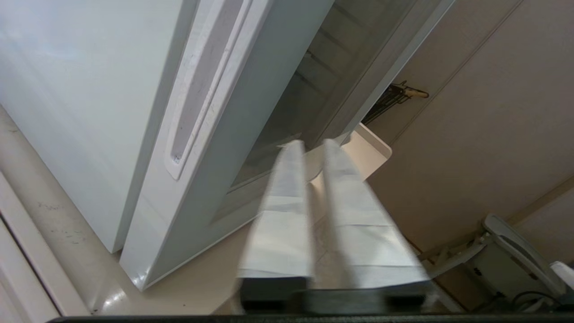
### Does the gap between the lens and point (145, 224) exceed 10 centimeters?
yes

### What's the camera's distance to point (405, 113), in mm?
around 1929 millimeters

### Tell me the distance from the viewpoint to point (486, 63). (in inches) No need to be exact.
around 63 inches

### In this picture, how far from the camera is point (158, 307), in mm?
around 302 millimeters

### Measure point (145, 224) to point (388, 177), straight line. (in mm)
around 2088 millimeters

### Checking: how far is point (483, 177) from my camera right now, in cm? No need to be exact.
around 180 centimeters

